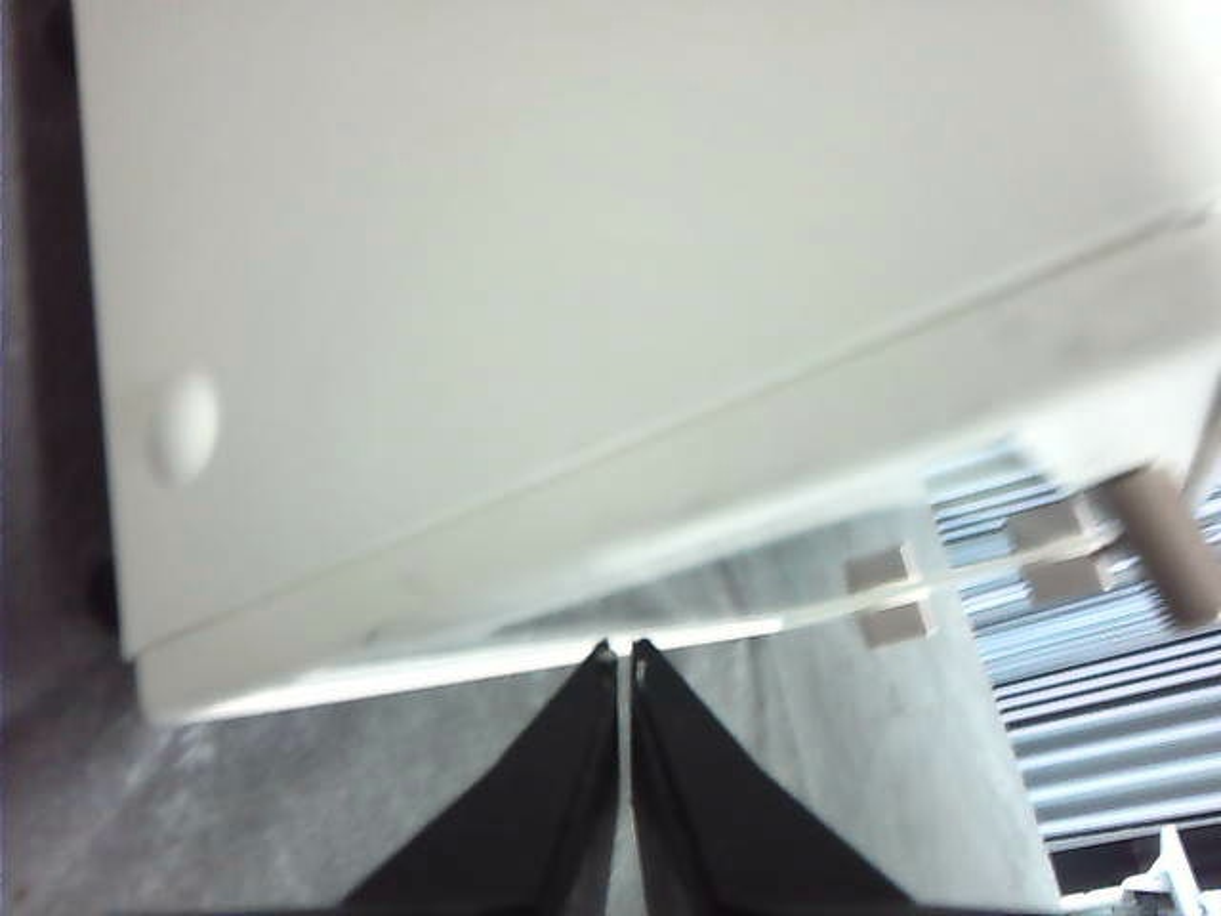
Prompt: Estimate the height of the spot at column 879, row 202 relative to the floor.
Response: Its height is 176 millimeters.

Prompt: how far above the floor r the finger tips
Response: The drop is 116 millimeters.

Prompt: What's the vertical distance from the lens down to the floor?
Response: The camera is at 185 millimeters.

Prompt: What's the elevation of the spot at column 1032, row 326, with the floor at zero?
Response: Its height is 185 millimeters.

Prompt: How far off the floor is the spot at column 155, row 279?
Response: It's 54 millimeters up.

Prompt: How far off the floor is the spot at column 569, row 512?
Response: Its height is 129 millimeters.

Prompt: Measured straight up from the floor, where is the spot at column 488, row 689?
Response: Its height is 0 millimeters.

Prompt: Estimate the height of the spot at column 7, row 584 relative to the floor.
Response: Its height is 0 millimeters.

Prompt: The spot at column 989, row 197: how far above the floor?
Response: It's 186 millimeters up.

